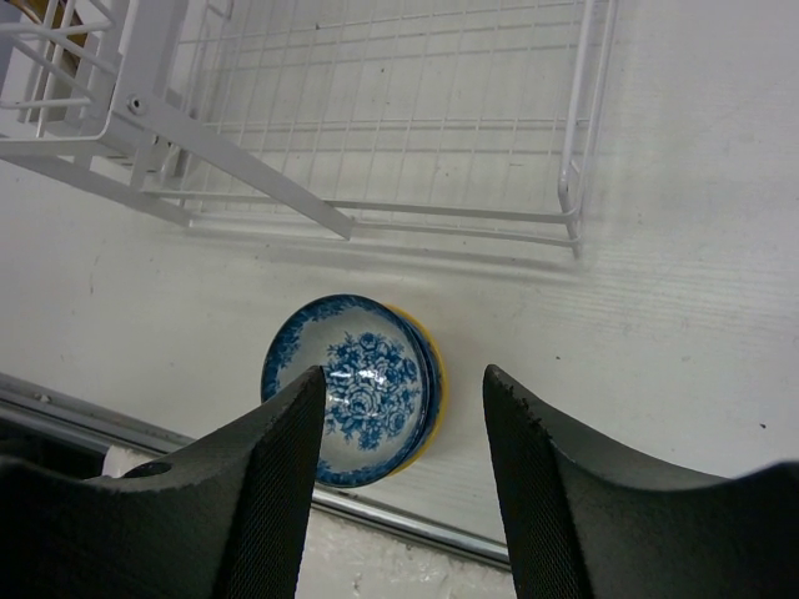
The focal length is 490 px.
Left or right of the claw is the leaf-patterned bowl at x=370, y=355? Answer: left
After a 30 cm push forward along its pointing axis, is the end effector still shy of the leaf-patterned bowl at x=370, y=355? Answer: nope
